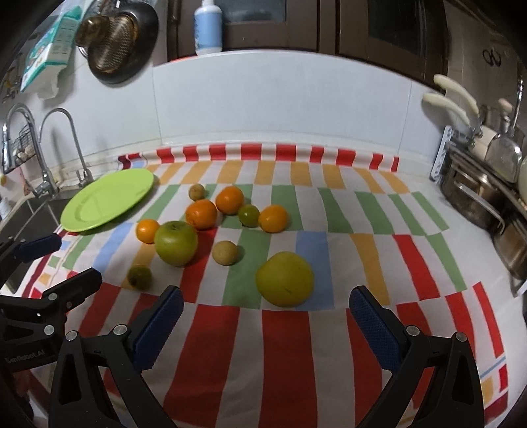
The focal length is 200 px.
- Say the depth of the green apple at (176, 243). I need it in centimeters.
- 18.7 centimeters.
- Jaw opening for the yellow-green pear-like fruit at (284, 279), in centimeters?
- 4.8 centimeters.
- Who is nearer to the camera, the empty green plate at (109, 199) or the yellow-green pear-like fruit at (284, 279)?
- The yellow-green pear-like fruit.
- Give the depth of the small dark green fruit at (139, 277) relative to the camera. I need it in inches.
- 6.8 inches.
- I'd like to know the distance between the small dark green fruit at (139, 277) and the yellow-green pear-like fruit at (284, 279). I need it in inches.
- 5.7 inches.
